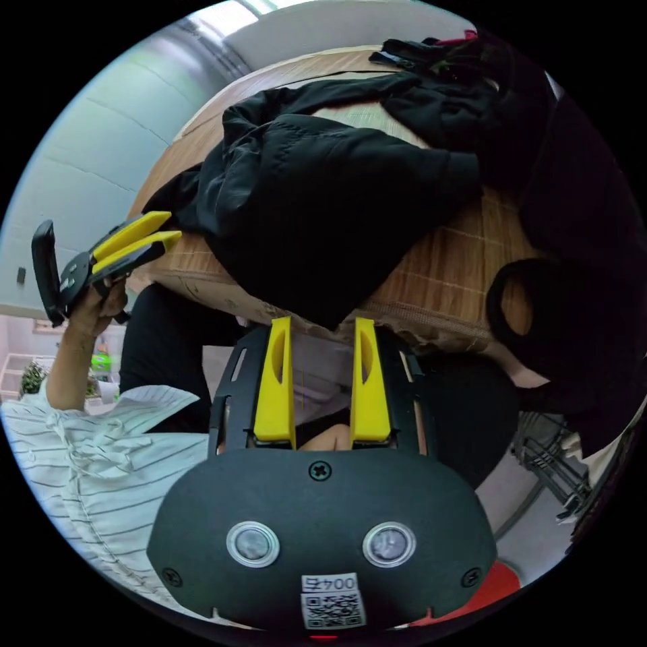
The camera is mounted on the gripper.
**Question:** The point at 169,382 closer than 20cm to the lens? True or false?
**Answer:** False.

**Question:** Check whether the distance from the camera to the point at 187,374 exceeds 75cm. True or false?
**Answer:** False.

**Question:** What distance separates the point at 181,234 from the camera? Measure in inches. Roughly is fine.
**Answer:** 12

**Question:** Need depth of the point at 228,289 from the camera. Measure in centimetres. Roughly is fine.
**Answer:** 26

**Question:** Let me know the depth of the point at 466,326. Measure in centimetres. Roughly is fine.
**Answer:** 16

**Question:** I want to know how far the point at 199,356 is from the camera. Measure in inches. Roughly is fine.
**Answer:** 17

